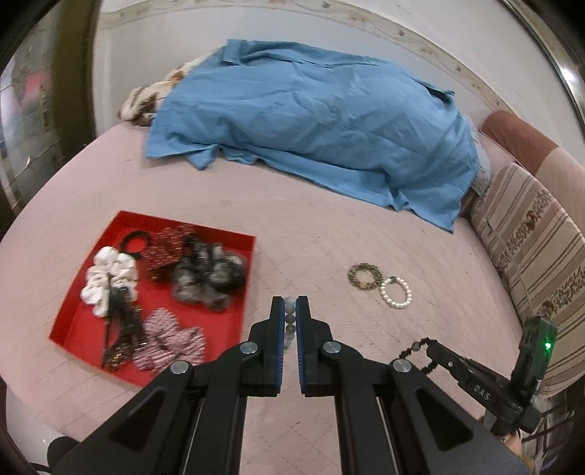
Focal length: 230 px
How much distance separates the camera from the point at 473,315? 35.8 cm.
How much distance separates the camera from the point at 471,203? 65.4 cm.
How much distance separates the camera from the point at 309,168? 54.8 cm.
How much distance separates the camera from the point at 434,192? 58.6 cm.
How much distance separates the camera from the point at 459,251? 51.4 cm.
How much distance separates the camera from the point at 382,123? 47.8 cm.
